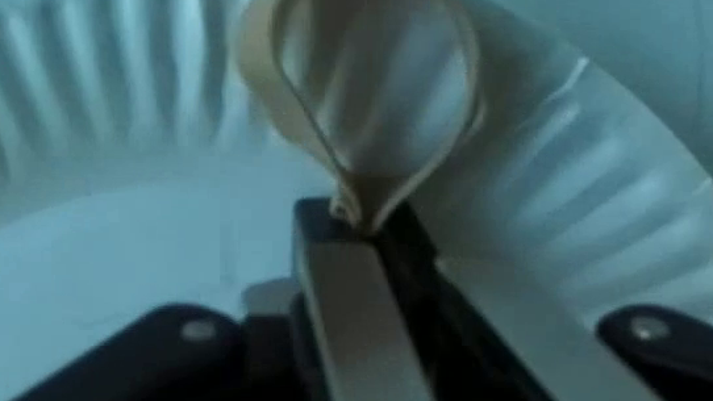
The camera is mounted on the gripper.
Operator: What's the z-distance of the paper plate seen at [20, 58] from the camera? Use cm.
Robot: ~14.3 cm
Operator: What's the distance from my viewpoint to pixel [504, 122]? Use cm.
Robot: ~15.8 cm
